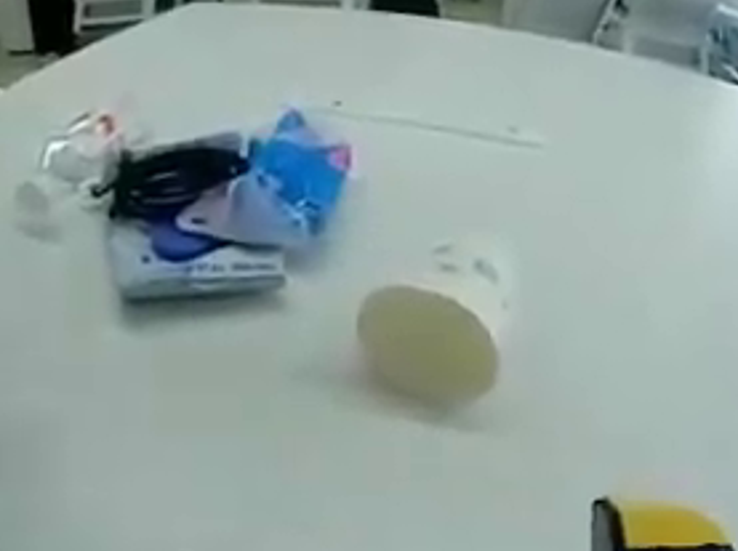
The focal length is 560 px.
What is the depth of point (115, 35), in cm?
95.9
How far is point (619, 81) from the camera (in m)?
0.759
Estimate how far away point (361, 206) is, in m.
0.445
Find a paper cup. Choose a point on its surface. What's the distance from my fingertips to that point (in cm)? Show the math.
Where the fingertips would meet: pixel (333, 496), depth ≈ 12.8 cm
Paper cup: pixel (432, 328), depth ≈ 26.5 cm
Forward = object depth - fingertip depth = 26.5 - 12.8 = 13.7 cm
Right of the fingertips ≈ 5.9 cm
Down from the fingertips ≈ -2.5 cm
Straight-line distance = √(forward² + right² + down²) = √(13.7² + 5.9² + (-2.5)²) = 15.1 cm
